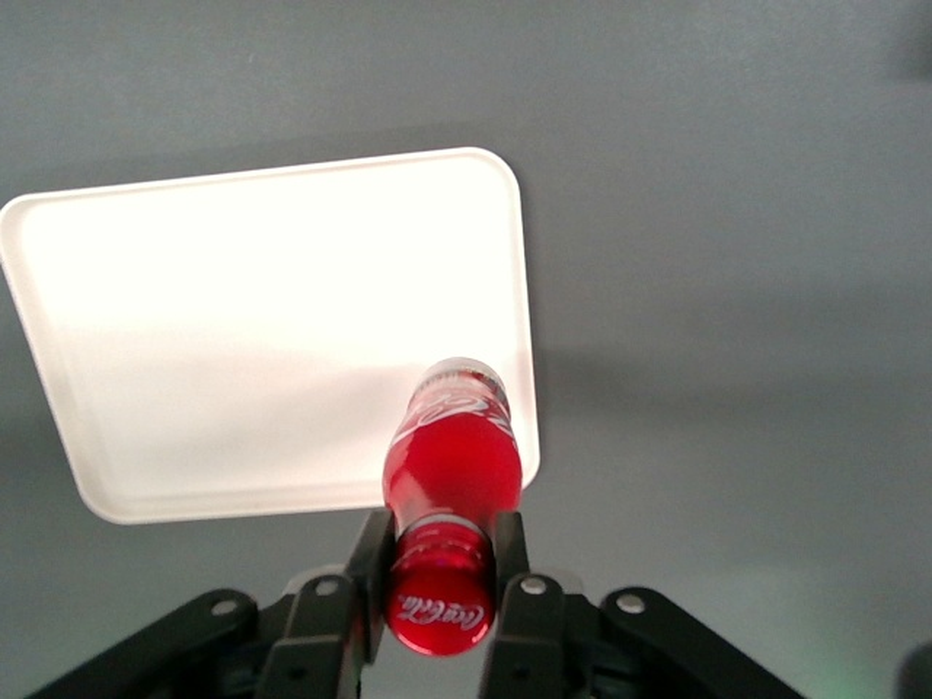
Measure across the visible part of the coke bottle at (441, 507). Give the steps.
Actual size ≈ 4.3 cm
Endpoints: (386, 507), (516, 507)
Size in pixels = 516 - 386 = 130 px
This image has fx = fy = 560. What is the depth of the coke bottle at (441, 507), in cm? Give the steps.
Distance = focal length · actual size / size in pixels = 560 · 4.3 / 130 = 18.5 cm
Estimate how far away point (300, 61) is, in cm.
37.7
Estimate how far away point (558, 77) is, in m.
0.377
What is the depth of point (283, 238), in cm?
40.9
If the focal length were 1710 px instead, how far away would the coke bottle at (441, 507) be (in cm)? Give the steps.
Distance = focal length · actual size / size in pixels = 1710 · 4.3 / 130 = 56.6 cm
